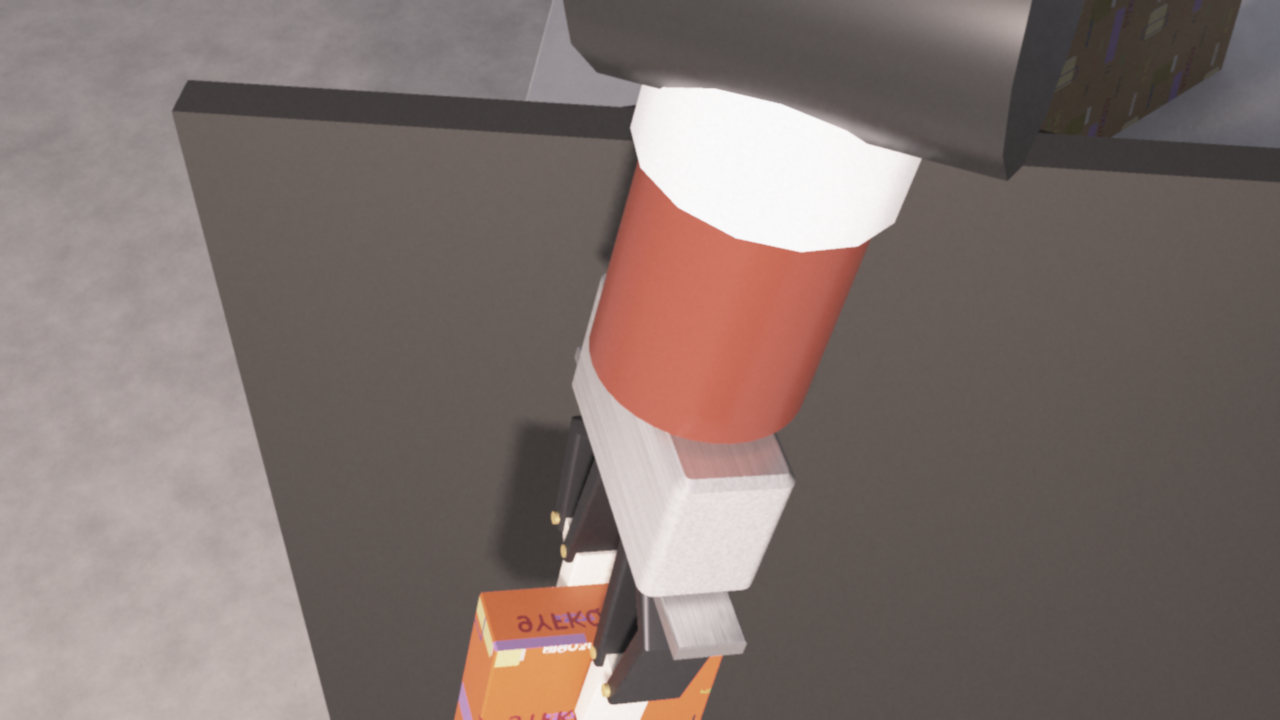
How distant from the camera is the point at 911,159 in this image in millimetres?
406

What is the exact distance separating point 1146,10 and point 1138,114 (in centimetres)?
11.2

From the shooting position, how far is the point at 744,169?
1.290ft

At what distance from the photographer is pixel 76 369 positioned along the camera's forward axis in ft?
6.649

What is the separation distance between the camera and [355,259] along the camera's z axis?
659 mm

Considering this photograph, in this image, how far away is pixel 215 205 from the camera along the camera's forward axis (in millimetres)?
646

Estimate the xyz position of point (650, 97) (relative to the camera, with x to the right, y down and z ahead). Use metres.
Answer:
(0.003, -0.066, 0.412)

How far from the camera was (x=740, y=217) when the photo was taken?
402 mm

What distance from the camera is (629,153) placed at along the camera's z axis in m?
0.605

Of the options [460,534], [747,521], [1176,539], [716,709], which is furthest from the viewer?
[716,709]

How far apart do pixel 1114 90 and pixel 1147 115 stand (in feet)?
0.254

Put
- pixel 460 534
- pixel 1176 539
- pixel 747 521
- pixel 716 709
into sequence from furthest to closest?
pixel 716 709
pixel 460 534
pixel 1176 539
pixel 747 521

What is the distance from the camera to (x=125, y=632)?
1.751 m

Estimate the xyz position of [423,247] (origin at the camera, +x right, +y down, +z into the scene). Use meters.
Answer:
(-0.086, -0.045, 0.650)

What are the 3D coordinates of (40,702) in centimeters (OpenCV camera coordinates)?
(-61.7, 35.3, 169.0)

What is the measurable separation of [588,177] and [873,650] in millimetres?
316

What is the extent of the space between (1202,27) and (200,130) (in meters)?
0.932

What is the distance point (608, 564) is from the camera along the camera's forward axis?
57.4cm

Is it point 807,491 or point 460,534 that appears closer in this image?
point 807,491

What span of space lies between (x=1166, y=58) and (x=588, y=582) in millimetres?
890

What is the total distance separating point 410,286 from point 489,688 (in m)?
0.182

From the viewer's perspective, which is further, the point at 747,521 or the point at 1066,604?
the point at 1066,604

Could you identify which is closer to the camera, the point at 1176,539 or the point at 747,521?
the point at 747,521
